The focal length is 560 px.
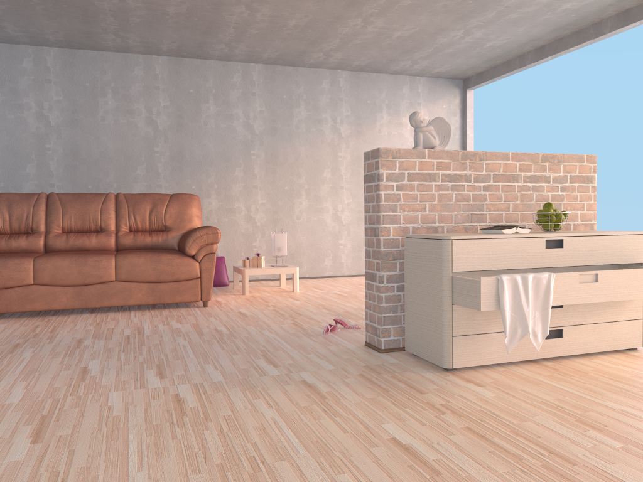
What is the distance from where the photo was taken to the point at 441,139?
9.90 feet

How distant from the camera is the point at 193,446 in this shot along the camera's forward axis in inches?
67.4

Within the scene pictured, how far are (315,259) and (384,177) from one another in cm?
381

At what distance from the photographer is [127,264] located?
14.0 feet

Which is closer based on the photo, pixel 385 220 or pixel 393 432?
pixel 393 432

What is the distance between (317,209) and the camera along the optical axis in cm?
659

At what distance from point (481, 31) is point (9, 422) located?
5.02m

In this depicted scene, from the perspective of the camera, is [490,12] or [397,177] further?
[490,12]

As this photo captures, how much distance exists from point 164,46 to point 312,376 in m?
4.36

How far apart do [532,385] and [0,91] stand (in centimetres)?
554

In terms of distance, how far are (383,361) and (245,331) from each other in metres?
1.09

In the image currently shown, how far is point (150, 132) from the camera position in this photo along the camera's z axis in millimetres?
5954

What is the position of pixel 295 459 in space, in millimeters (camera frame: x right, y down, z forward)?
(-75, 632, 1612)

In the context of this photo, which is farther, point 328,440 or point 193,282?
point 193,282

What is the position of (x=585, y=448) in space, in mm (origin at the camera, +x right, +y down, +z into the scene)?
(787, 618, 1660)

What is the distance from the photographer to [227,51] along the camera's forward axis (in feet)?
19.1

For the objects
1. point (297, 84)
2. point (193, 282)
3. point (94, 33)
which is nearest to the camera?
point (193, 282)

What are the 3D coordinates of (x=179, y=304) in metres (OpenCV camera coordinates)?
(-1.19, 0.53, 4.68)

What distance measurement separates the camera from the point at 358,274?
6785 millimetres

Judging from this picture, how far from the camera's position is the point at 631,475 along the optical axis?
4.87 feet

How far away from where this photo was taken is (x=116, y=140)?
230 inches

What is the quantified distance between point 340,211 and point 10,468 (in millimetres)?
5325

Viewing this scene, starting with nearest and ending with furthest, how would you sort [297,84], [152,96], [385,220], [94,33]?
[385,220] < [94,33] < [152,96] < [297,84]
